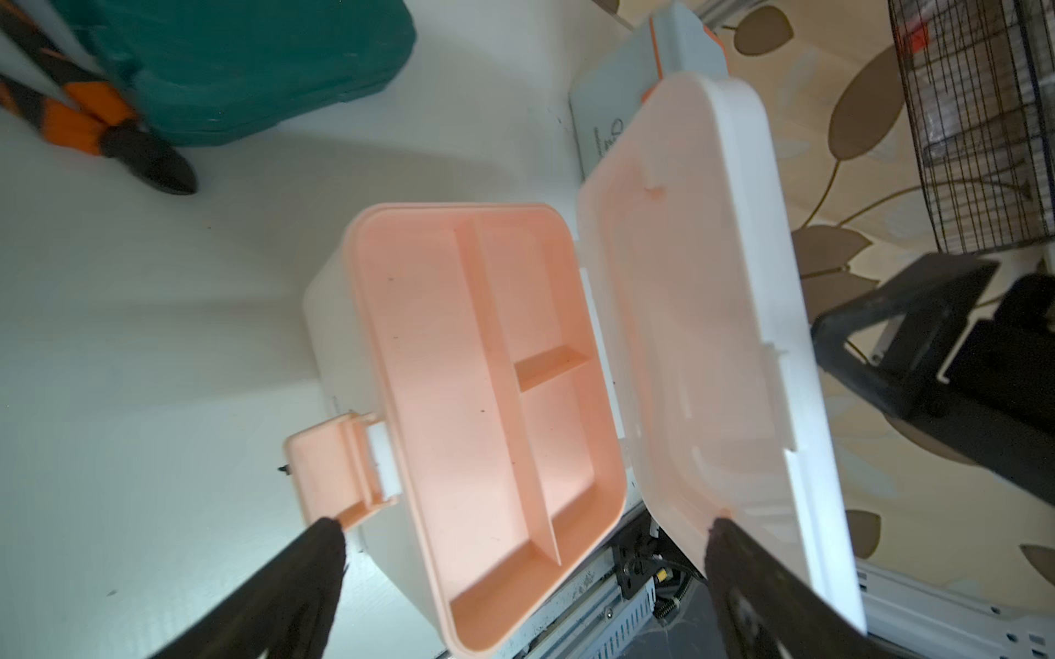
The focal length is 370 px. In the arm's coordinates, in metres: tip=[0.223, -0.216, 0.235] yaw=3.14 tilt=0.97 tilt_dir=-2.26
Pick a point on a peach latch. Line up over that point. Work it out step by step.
Peach latch: pixel (337, 462)
Going straight down, the gripper lands at: (376, 485)
Gap right in the image ≈ -0.014 m
Gap up in the image ≈ 0.010 m
Image right, in the arm's axes = (cos(yaw), sin(yaw)) = (cos(3.14), sin(3.14)) = (-1.000, 0.002)
Image up, in the arm's axes = (-sin(yaw), cos(yaw)) = (-0.002, -1.000)
Move = gap right × image right + gap up × image up = -0.014 × (-1.000, 0.002) + 0.010 × (-0.002, -1.000) = (0.014, -0.010) m
New position = tip + move = (0.223, -0.216) + (0.014, -0.010) = (0.237, -0.226) m
Length of the move = √(0.014² + (-0.010)²) = 0.017 m
Lined up to begin with (within 0.02 m)? 0.017 < 0.02, so yes
